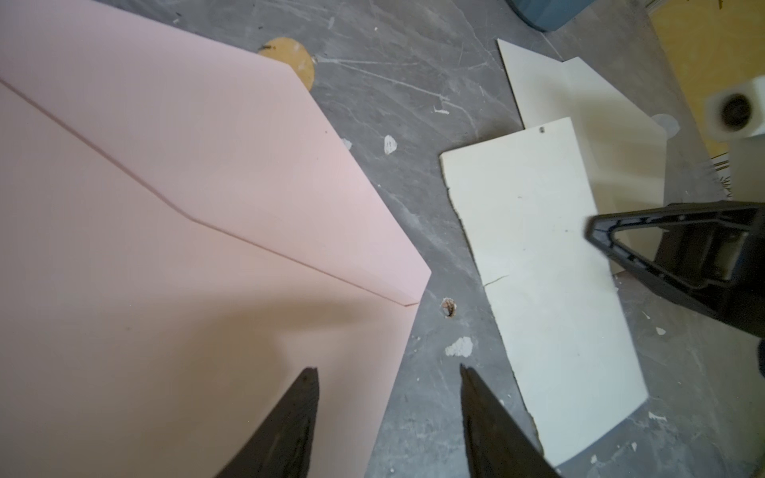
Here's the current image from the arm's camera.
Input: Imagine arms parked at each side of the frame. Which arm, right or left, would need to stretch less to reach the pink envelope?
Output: left
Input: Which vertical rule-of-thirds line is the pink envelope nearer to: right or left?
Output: left
